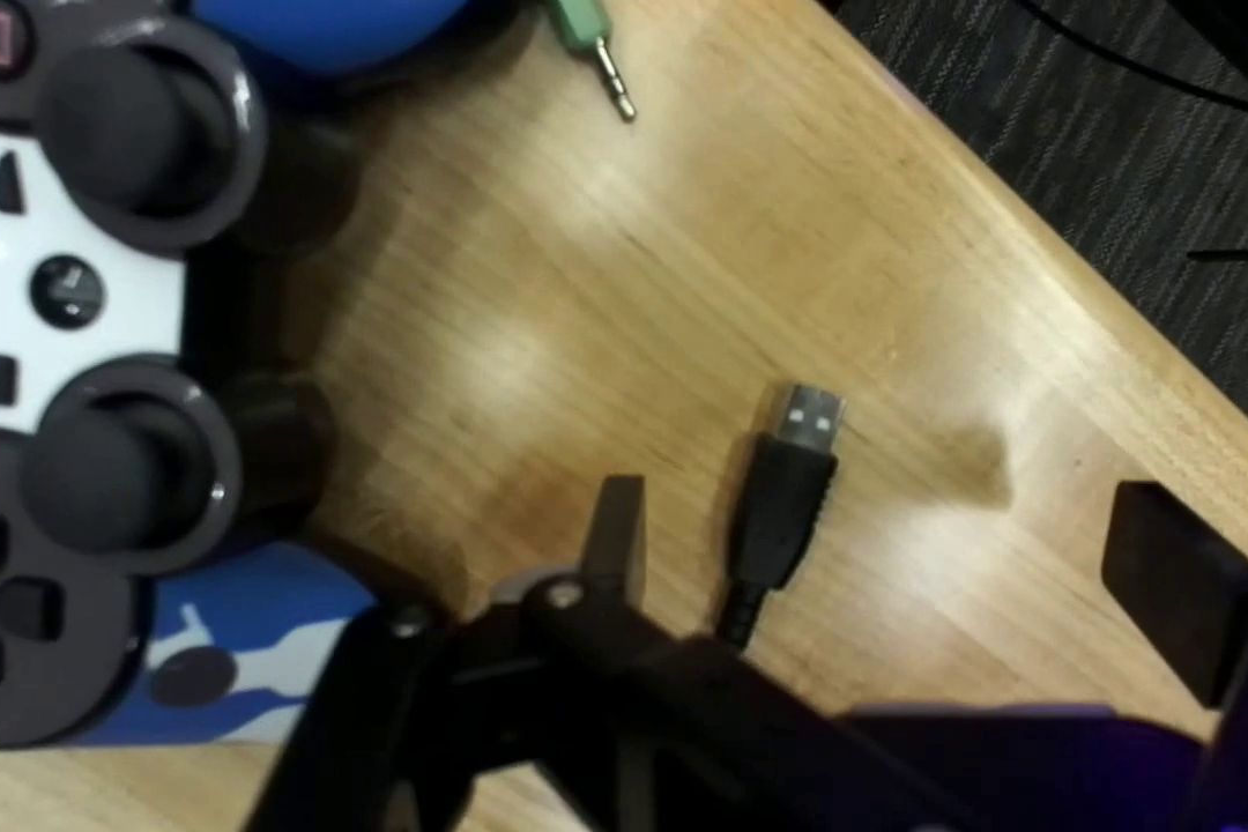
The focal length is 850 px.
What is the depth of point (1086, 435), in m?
0.19
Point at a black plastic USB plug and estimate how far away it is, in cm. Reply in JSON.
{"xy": [787, 496], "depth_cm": 17.0}
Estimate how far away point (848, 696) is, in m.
0.19
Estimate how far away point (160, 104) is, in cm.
10.5
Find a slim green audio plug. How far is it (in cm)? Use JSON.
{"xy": [582, 35], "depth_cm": 15.6}
